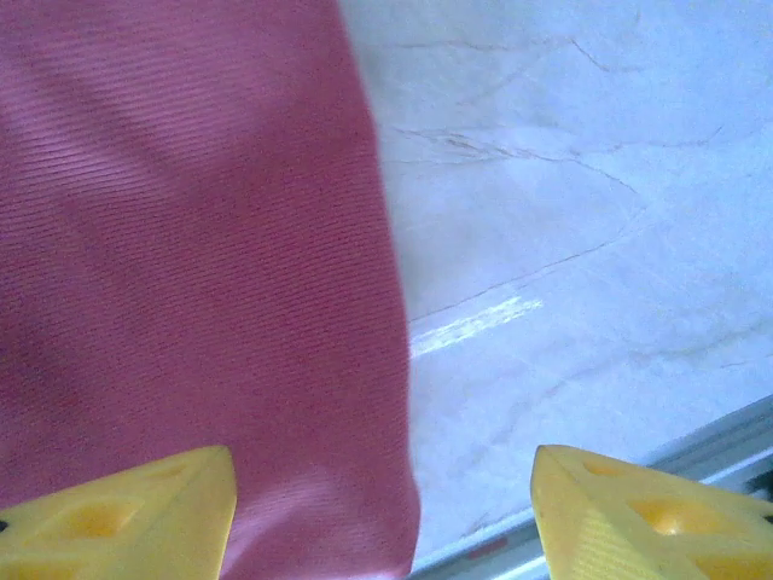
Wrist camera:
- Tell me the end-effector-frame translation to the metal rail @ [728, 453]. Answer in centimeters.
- Go 15 centimetres to the right, 8 centimetres down and 8 centimetres forward.
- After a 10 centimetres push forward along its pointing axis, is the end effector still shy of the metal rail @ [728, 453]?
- no
